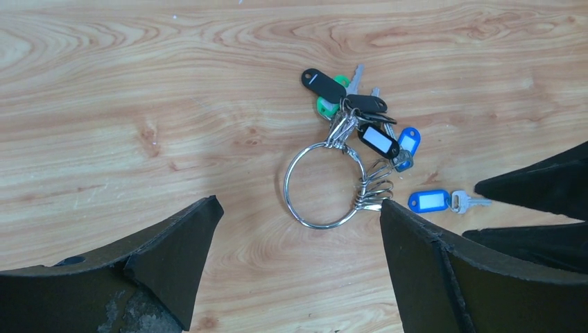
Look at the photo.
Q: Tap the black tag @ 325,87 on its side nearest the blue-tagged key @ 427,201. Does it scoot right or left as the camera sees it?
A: left
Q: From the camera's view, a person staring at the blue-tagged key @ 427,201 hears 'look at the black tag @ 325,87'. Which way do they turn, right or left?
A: left
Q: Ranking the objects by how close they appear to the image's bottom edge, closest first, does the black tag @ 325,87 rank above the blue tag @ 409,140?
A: no
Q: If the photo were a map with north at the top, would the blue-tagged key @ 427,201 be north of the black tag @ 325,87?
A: no
